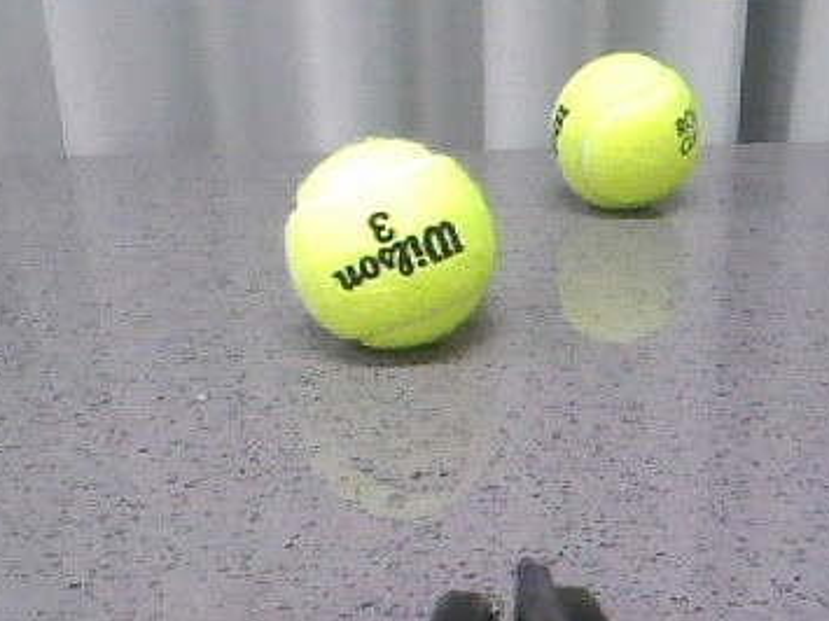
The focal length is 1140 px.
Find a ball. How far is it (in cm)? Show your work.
Pixel: (391, 234)
Edges: (292, 212), (490, 277)
Span in pixels = sqrt((490 - 292)^2 + (277 - 212)^2) = 208 px
True span ≈ 6.5 cm
Depth = focal length * true span / span in pixels = 1140 * 6.5 / 208 = 35.6 cm
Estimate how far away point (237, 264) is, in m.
0.47
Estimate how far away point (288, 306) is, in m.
0.42
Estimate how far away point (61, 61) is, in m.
0.61
